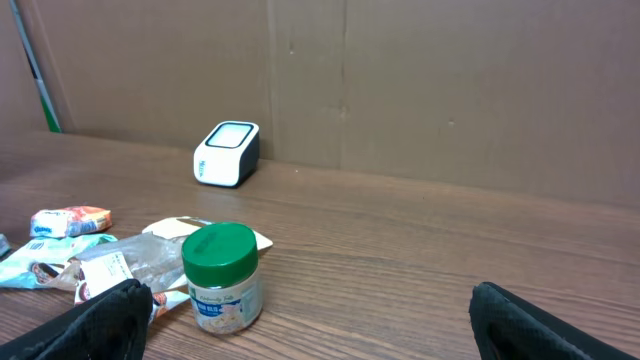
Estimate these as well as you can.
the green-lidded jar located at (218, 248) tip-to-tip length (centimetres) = 10.0
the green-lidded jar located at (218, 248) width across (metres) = 0.060
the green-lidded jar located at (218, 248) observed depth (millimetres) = 285
